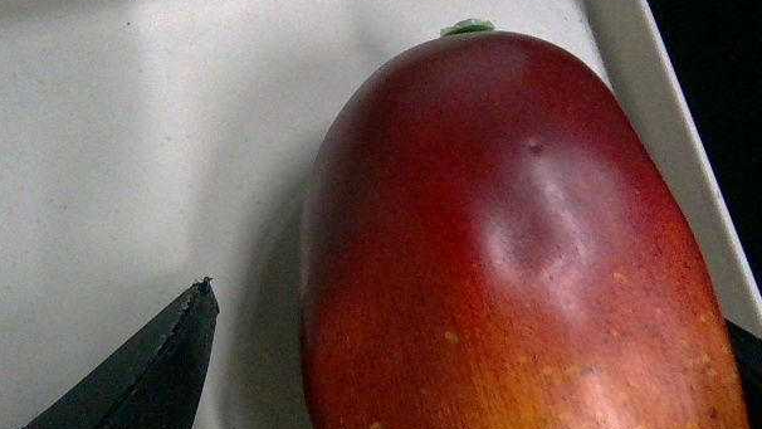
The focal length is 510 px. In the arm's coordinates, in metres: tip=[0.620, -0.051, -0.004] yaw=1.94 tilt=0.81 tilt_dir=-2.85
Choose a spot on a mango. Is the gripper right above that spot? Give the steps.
Mango: at (511, 276)
Going straight down, the gripper lands at: (417, 287)
Error right in the image ~ 0.006 m
Error up in the image ~ -0.001 m
Image right, in the arm's axes = (cos(yaw), sin(yaw)) = (cos(1.94), sin(1.94)) = (-0.361, 0.933)
Image up, in the arm's axes = (-sin(yaw), cos(yaw)) = (-0.933, -0.361)
Move = error right * image right + error up * image up = 0.006 * (-0.361, 0.933) + (-0.001) * (-0.933, -0.361) = (-0.001, 0.006) m
New position = tip + move = (0.620, -0.051) + (-0.001, 0.006) = (0.619, -0.045) m
Length of the move = sqrt((-0.001)**2 + 0.006**2) = 0.006 m
Lined up (within 0.02 m)? 0.006 < 0.02, so yes
